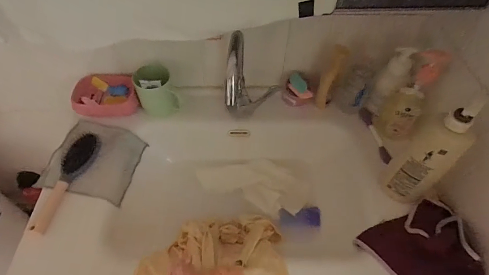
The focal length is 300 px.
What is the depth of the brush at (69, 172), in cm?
61.6
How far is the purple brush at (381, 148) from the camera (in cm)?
71.9
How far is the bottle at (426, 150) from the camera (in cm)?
52.2
